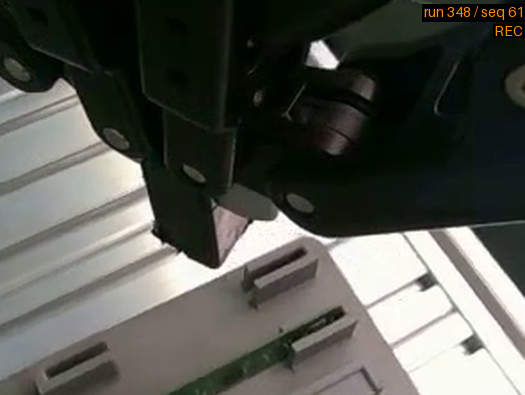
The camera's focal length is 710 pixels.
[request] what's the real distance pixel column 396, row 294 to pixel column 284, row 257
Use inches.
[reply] Approx. 2.7 inches.
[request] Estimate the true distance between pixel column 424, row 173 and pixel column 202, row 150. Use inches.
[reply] Approx. 1.5 inches.
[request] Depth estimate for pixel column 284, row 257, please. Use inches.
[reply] Approx. 14.0 inches.
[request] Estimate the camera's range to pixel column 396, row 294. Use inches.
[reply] Approx. 15.0 inches.
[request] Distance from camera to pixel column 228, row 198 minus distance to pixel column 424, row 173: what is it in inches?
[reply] Approx. 1.5 inches.
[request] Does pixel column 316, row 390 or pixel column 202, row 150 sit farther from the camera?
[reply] Pixel column 316, row 390.
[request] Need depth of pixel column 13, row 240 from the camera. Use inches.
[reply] Approx. 14.9 inches.
